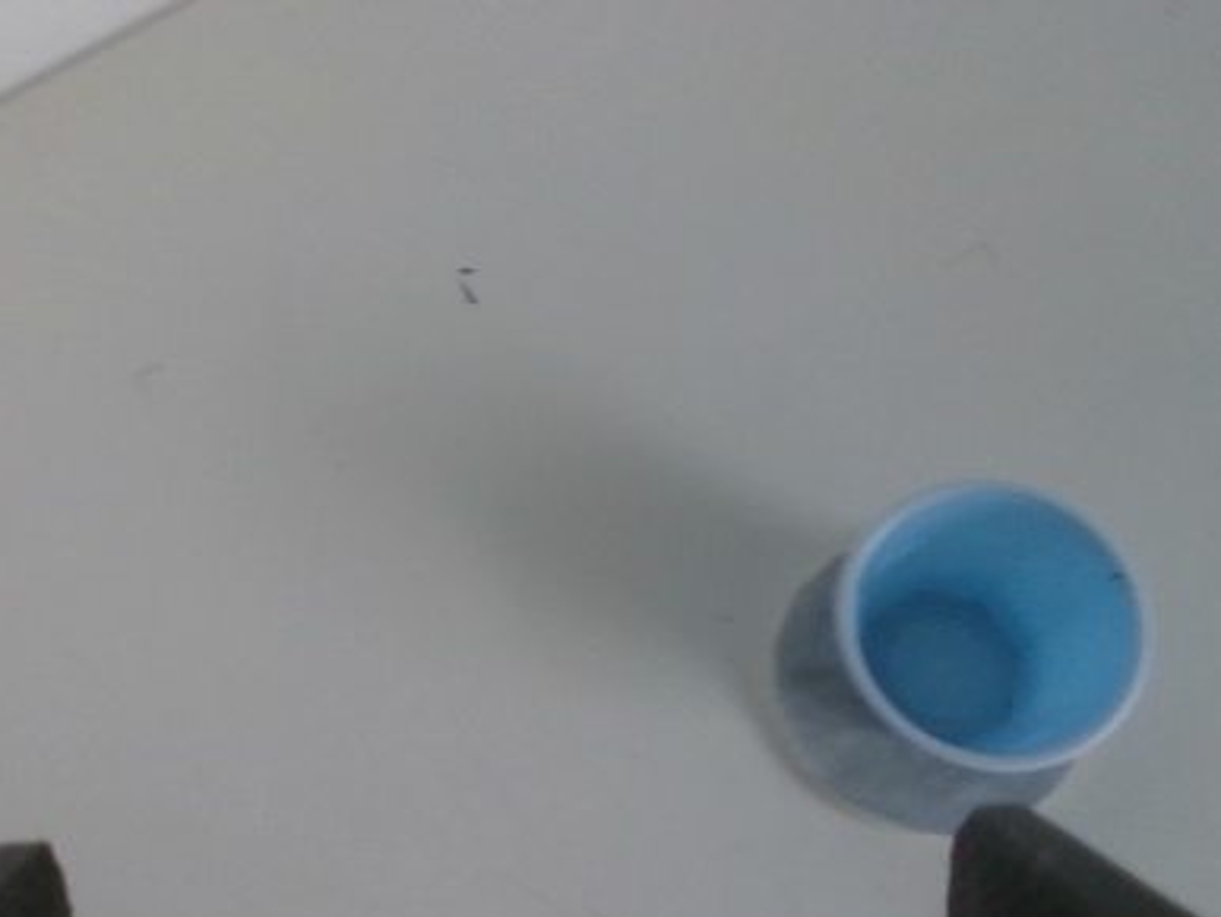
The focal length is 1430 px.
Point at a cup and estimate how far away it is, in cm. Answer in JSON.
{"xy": [963, 633], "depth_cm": 42.5}
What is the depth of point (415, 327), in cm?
47.5
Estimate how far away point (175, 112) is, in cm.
50.6
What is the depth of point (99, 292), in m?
0.49
